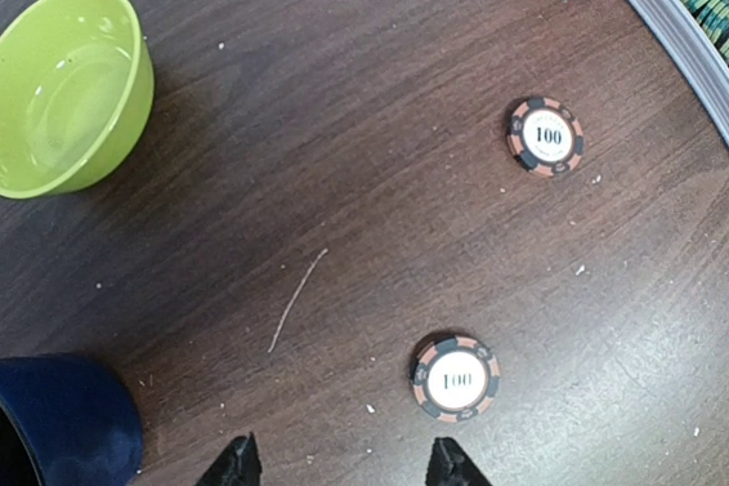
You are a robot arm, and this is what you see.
Gripper-to-green bowl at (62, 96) alignment offset, please. I need it in cm.
16.2 cm left, 7.4 cm up.
Gripper-to-dark blue cylindrical mug alignment offset, please. I need it in cm.
10.9 cm left, 2.6 cm down.
With 22 cm more along my pointing direction, would I still be short of the green bowl? Answer yes or no.
No.
how far do the fingers have to go forward to get to the dark blue cylindrical mug
I need it in cm.
1.1 cm.
